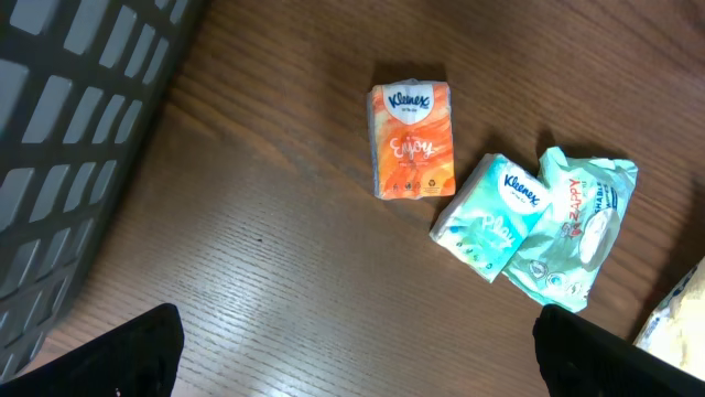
For the orange Kleenex pack at (408, 104), the width is 5.4 cm.
At its longest, the orange Kleenex pack at (408, 104) measures roughly 7.5 cm.
A string stretched from the orange Kleenex pack at (408, 104) to the mint wipes pouch at (552, 269) would measure 15.2 cm.
